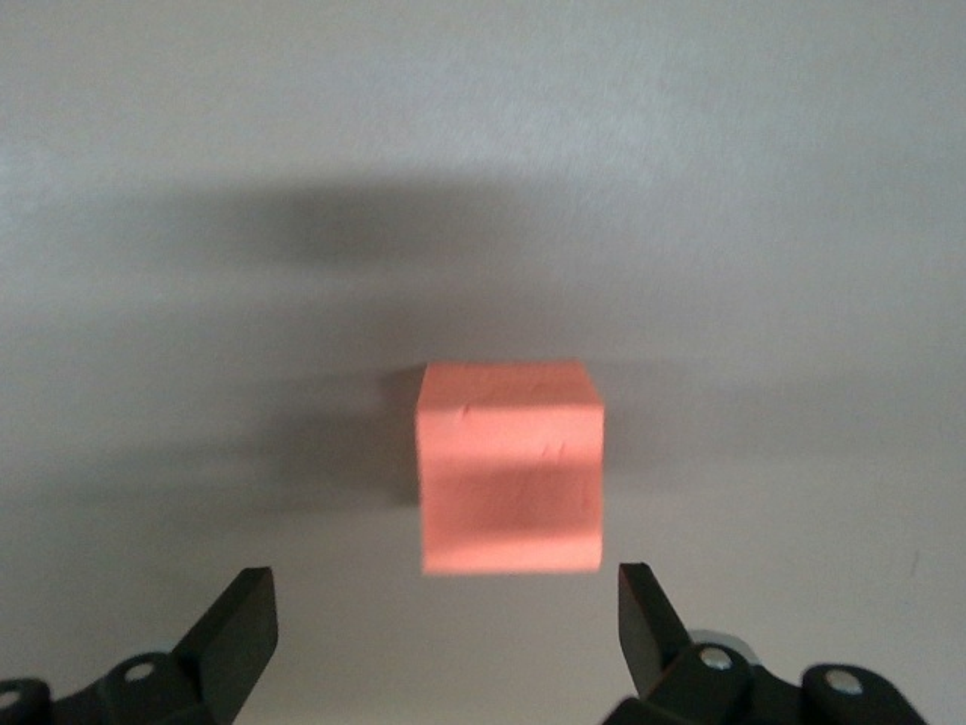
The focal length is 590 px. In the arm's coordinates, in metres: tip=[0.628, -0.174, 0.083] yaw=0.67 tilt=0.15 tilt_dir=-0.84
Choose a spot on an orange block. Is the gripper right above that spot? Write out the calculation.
Orange block: pixel (510, 470)
Spot straight below the gripper: (453, 508)
Offset right in the image: about 0.020 m
Offset up in the image: about 0.014 m
Image right, in the arm's axes = (cos(yaw), sin(yaw)) = (cos(0.67), sin(0.67)) = (0.784, 0.621)
Image up, in the arm's axes = (-sin(yaw), cos(yaw)) = (-0.621, 0.784)
Move = offset right * image right + offset up * image up = 0.020 * (0.784, 0.621) + 0.014 * (-0.621, 0.784) = (0.007, 0.023) m
Target = tip + move = (0.628, -0.174) + (0.007, 0.023) = (0.635, -0.151) m
Distance to move = sqrt(0.007^2 + 0.023^2) = 0.024 m
Lined up (within 0.02 m)? 0.024 >= 0.02, so no
